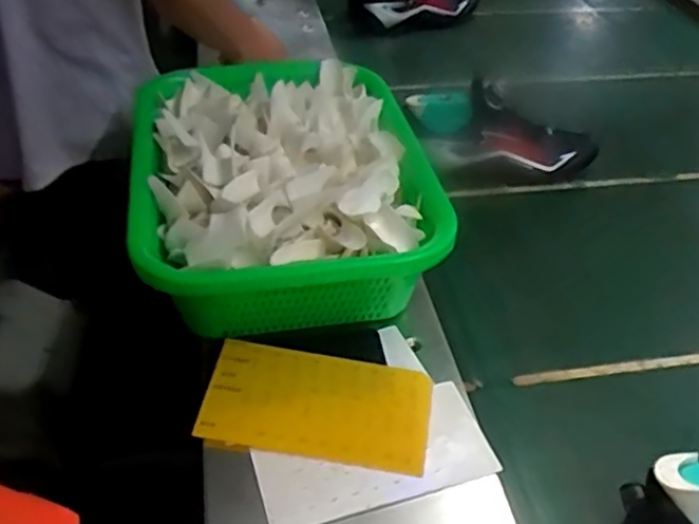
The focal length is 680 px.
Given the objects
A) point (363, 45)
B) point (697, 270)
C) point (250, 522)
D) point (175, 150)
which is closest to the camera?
point (250, 522)

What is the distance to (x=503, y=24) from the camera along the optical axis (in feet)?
4.65

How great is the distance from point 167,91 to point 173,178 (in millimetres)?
161

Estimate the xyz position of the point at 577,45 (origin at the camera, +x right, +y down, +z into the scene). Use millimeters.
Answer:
(529, -502, 1574)

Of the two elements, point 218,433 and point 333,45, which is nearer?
point 218,433

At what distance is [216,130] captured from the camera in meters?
0.72

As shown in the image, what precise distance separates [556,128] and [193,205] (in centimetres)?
54.4

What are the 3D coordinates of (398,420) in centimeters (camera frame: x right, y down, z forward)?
(4.1, 13.4, 57.2)

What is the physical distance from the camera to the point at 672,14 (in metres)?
1.56

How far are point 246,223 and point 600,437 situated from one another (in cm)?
38.0

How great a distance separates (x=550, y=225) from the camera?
2.786 ft

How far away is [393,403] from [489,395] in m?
0.11

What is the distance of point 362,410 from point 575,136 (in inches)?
22.21

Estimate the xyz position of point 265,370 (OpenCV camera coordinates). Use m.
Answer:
(-0.074, 0.095, 0.596)

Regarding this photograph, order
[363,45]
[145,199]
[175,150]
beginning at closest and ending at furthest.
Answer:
1. [145,199]
2. [175,150]
3. [363,45]

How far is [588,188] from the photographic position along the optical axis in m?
0.92

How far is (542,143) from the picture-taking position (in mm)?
921

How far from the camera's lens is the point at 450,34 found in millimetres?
1367

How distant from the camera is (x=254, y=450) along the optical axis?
549mm

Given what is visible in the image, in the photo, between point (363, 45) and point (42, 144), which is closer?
point (42, 144)

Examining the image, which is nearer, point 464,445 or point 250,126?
point 464,445

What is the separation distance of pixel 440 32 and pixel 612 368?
2.856 ft

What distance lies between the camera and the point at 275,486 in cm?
53.0
